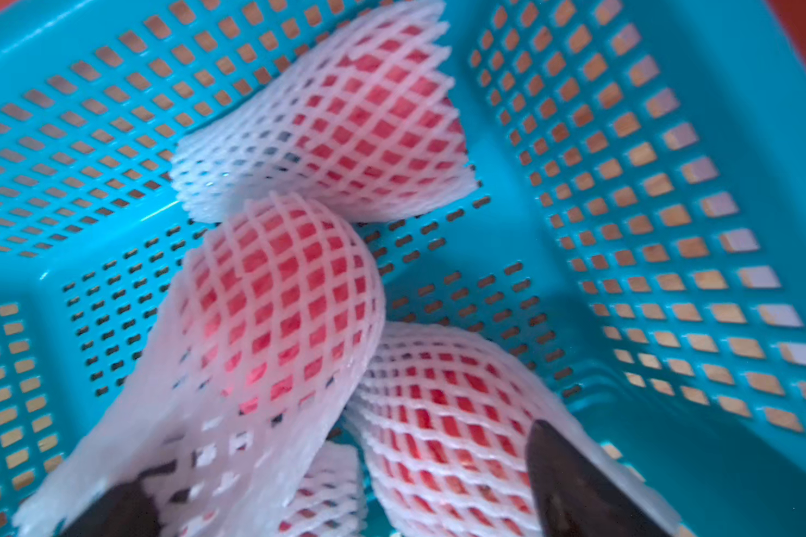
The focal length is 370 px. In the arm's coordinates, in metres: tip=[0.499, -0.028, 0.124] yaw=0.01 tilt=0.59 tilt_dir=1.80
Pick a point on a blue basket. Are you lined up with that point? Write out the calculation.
Blue basket: at (662, 250)
Going straight down, the gripper lands at: (383, 387)
Error right in the image ≈ 0.097 m
Error up in the image ≈ 0.050 m
Image right, in the arm's axes = (cos(yaw), sin(yaw)) = (cos(0.01), sin(0.01)) = (1.000, 0.010)
Image up, in the arm's axes = (-sin(yaw), cos(yaw)) = (-0.010, 1.000)
Move = error right · image right + error up · image up = 0.097 · (1.000, 0.010) + 0.050 · (-0.010, 1.000) = (0.097, 0.051) m
Target = tip + move = (0.499, -0.028) + (0.097, 0.051) = (0.596, 0.023) m
Length of the move = √(0.097² + 0.051²) = 0.110 m
Lined up (within 0.02 m)? 0.110 ≥ 0.02, so no
